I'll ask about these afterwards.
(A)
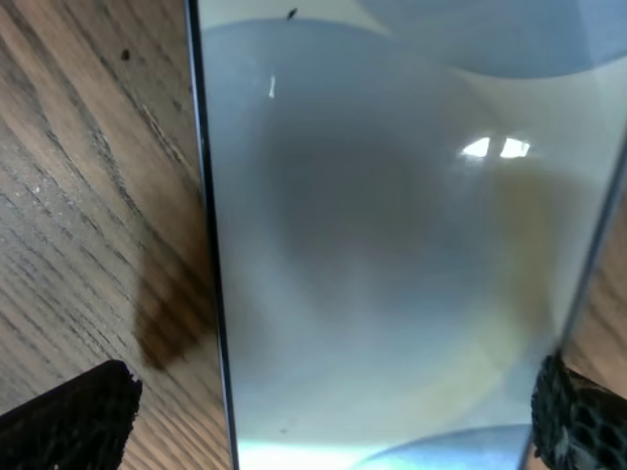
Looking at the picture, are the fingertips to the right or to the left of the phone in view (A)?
left
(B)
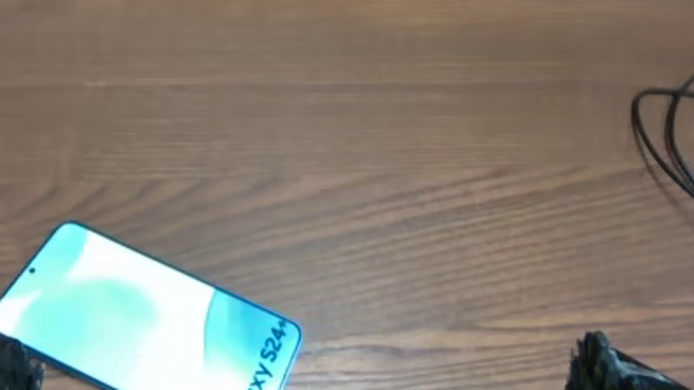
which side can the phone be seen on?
left
